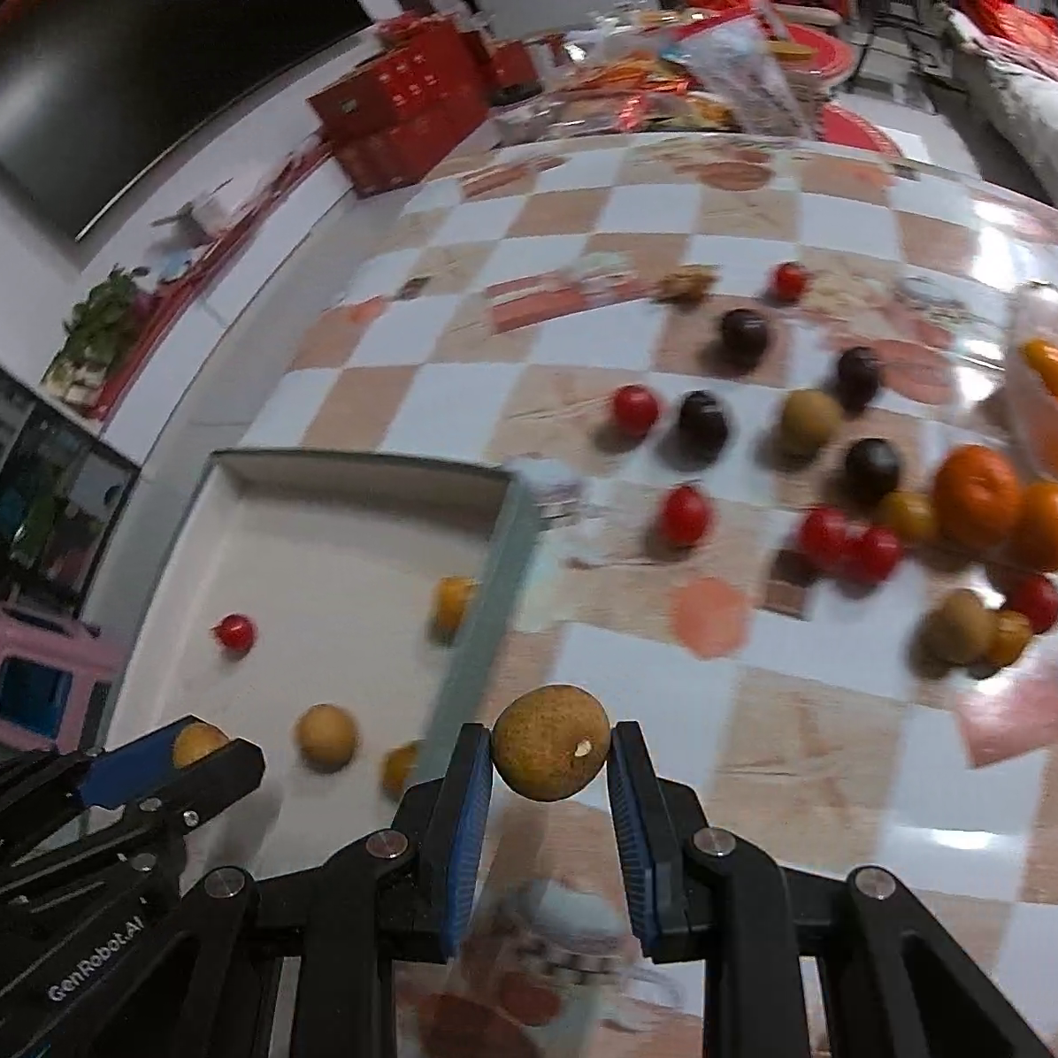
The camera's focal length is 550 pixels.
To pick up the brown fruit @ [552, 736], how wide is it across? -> 2.6 centimetres
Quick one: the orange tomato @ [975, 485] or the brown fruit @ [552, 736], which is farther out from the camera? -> The orange tomato
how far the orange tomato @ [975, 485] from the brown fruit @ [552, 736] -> 16.9 centimetres
